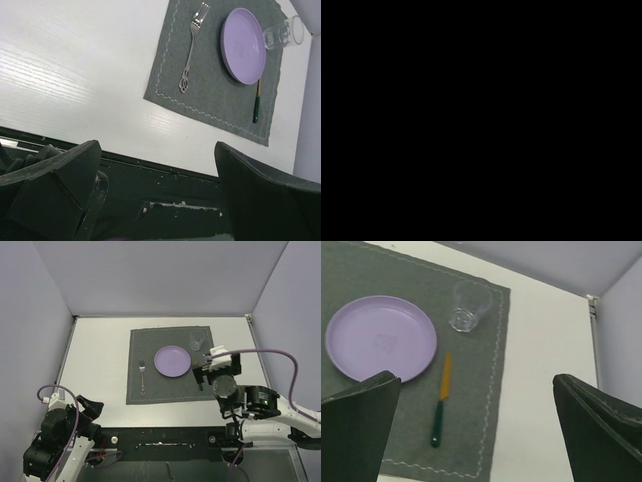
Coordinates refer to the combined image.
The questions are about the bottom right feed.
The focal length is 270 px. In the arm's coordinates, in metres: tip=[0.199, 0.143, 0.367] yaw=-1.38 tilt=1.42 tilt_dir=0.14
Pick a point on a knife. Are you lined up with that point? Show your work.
Knife: at (440, 401)
Spot straight below the gripper: (408, 464)
Error right in the picture ≈ 0.044 m
Error up in the picture ≈ 0.113 m
Picture right, in the arm's axes = (cos(yaw), sin(yaw)) = (cos(-1.38), sin(-1.38)) = (0.190, -0.982)
Picture up, in the arm's axes = (-sin(yaw), cos(yaw)) = (0.982, 0.190)
Move = error right × picture right + error up × picture up = 0.044 × (0.190, -0.982) + 0.113 × (0.982, 0.190) = (0.119, -0.022) m
Goal = tip + move = (0.199, 0.143) + (0.119, -0.022) = (0.318, 0.121) m
Length of the move = √(0.119² + (-0.022)²) = 0.121 m
Lined up (within 0.02 m)? 0.121 ≥ 0.02, so no
